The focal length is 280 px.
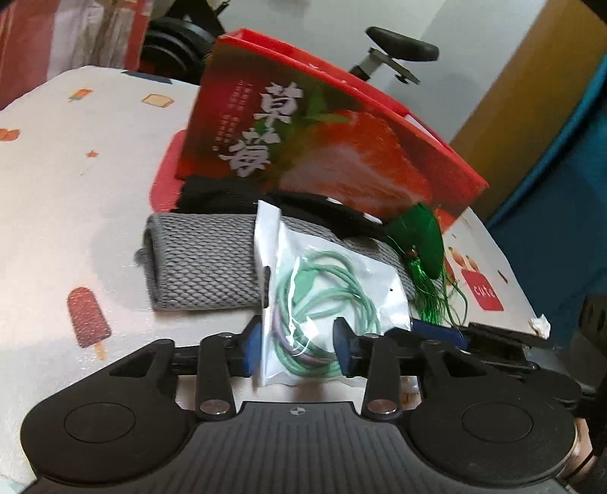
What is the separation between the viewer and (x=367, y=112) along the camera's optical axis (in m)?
0.201

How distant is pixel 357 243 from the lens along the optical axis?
9.32 inches

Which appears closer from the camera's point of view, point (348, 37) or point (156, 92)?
point (156, 92)

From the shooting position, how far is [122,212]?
17.7 cm

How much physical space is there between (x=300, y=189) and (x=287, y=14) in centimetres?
100.9

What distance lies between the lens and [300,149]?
0.223 m

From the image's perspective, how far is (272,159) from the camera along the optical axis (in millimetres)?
227

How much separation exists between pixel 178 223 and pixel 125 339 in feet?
0.235

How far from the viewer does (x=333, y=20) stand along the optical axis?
817mm

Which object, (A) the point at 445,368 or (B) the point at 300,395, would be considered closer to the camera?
(A) the point at 445,368

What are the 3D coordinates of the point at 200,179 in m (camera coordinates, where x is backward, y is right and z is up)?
(-0.213, -0.079, 0.061)

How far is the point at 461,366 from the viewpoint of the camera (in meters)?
0.079

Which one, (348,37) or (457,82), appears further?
(348,37)

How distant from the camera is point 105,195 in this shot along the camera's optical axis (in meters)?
0.177

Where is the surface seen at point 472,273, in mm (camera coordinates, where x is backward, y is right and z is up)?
(-402, 283, -28)

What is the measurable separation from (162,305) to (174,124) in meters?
0.251

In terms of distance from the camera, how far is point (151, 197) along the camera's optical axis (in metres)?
0.201

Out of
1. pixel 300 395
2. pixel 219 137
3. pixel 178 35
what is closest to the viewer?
pixel 300 395

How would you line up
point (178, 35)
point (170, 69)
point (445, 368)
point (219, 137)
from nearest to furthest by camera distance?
point (445, 368)
point (219, 137)
point (178, 35)
point (170, 69)

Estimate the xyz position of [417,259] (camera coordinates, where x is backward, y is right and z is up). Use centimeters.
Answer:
(-25.2, 11.2, -0.4)

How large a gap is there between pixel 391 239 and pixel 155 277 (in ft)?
0.691

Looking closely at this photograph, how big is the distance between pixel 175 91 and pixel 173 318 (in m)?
0.379

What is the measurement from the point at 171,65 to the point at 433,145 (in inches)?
31.48
